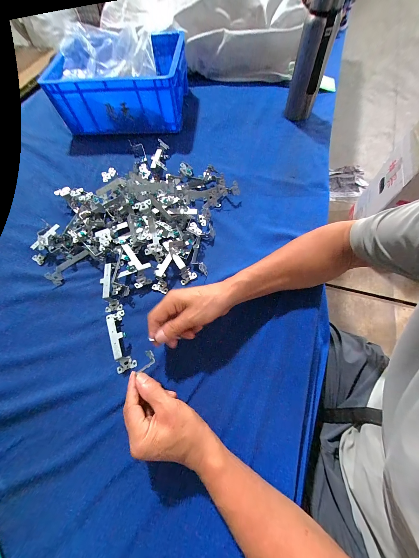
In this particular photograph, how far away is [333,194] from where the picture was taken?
1316 millimetres

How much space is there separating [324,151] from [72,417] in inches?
30.12

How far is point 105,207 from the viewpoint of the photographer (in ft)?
1.401

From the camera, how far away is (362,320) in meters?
0.918

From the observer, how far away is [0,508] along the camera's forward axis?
278mm

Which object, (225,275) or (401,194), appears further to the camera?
(401,194)

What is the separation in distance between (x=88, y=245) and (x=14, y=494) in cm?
39.3

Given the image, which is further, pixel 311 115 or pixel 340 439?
pixel 311 115

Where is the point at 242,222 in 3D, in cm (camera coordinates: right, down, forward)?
(7.3, -12.4, 44.7)

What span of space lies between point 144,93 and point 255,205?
0.373 metres

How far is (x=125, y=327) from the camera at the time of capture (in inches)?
14.66

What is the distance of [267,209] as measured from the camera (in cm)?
45.4

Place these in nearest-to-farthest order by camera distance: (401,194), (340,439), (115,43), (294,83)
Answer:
(340,439) → (115,43) → (294,83) → (401,194)

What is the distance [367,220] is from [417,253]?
0.087m

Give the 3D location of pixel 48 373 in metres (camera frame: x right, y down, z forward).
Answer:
(-0.270, 0.159, 0.342)

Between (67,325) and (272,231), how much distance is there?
0.441m

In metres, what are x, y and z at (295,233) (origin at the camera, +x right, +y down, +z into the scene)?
(0.180, -0.095, 0.426)

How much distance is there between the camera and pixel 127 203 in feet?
1.395

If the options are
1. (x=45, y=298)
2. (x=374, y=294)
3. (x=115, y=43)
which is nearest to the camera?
(x=45, y=298)

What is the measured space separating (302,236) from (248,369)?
0.244 m

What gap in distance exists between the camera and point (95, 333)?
0.371 metres

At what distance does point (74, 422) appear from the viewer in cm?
31.4

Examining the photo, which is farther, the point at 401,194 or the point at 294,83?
the point at 401,194
